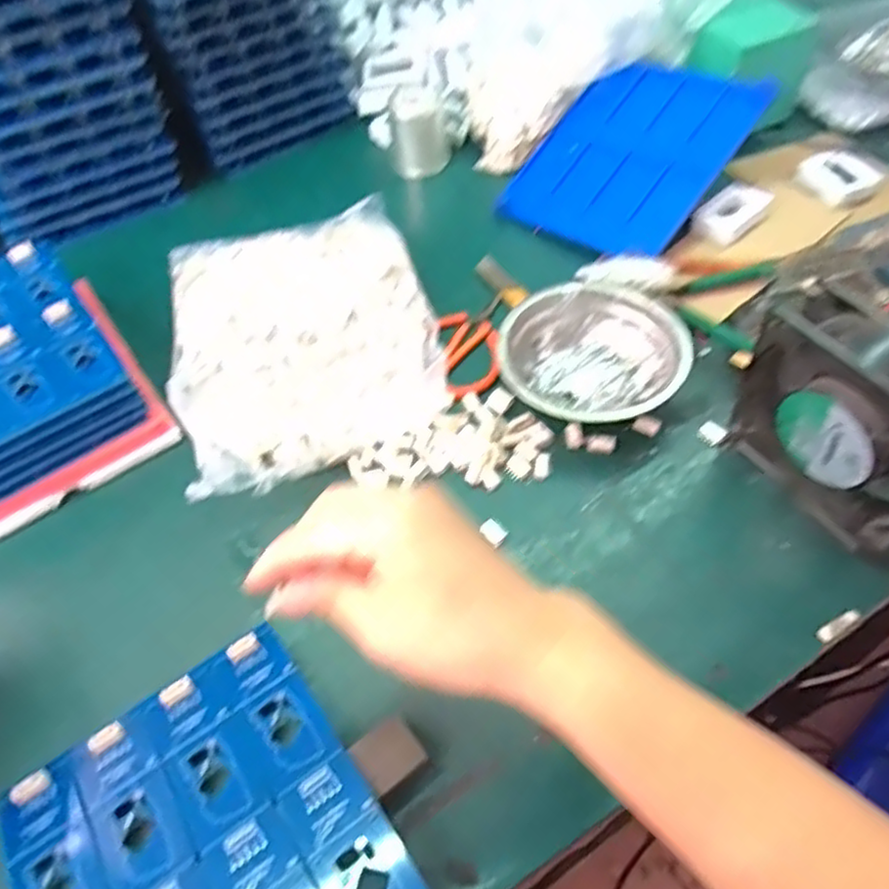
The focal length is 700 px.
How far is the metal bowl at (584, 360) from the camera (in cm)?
49.7
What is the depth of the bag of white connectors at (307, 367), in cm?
52.5
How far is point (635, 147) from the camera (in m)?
0.61
